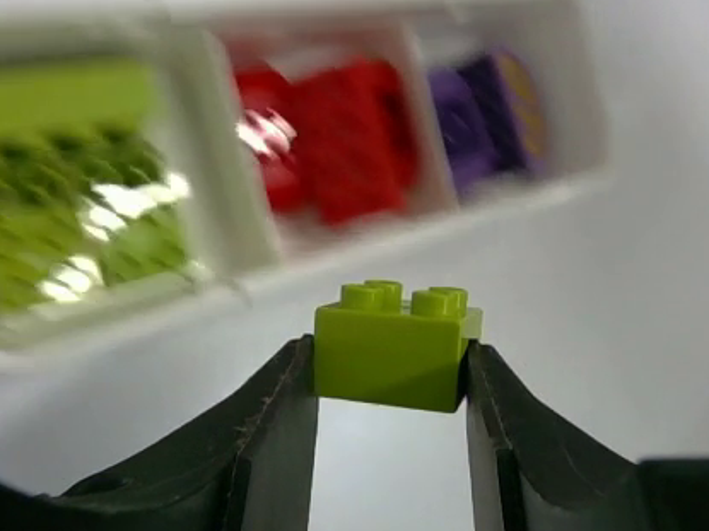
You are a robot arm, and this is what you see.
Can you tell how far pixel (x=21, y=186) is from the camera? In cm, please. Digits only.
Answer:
22.4
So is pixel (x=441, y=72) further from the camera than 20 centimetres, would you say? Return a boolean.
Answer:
true
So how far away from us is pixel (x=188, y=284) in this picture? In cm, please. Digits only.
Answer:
25.3
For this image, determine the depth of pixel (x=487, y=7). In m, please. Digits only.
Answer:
0.293
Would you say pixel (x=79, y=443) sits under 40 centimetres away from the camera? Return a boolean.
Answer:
true
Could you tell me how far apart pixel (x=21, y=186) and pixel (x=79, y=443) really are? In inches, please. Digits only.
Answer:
3.6
